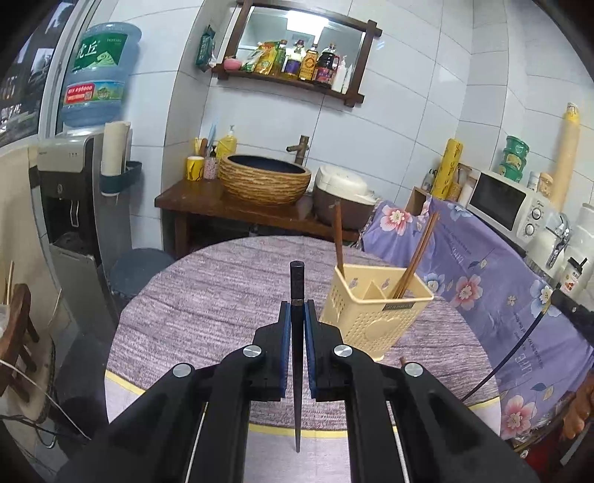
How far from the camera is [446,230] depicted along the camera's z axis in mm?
961

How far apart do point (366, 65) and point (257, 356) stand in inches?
53.94

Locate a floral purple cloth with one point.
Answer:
(494, 268)

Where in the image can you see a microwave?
(504, 201)

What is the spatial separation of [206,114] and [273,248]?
2.934ft

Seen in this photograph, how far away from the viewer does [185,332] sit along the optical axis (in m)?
0.312

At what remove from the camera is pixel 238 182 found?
2.562 ft

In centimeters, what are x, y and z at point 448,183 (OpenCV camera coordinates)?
(84.4, -36.9, 103.1)

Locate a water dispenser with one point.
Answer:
(70, 208)

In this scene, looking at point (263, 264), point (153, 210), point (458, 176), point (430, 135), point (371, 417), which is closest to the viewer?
point (371, 417)

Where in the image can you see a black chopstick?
[297, 286]

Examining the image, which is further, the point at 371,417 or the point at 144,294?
the point at 144,294

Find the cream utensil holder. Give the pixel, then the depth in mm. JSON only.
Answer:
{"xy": [374, 311], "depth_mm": 258}

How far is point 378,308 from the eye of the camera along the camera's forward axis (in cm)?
25.6

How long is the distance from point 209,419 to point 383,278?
32.3 centimetres

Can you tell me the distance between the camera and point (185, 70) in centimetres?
59.0

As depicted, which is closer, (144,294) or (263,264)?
(144,294)

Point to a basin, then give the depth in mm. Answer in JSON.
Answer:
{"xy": [264, 178], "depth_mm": 759}

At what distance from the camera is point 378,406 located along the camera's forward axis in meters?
0.049

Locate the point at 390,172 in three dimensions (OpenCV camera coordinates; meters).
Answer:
(0.552, -0.458, 1.220)

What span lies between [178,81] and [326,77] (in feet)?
2.123

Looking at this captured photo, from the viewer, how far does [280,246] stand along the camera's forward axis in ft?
2.024

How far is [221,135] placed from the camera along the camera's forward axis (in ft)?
3.415
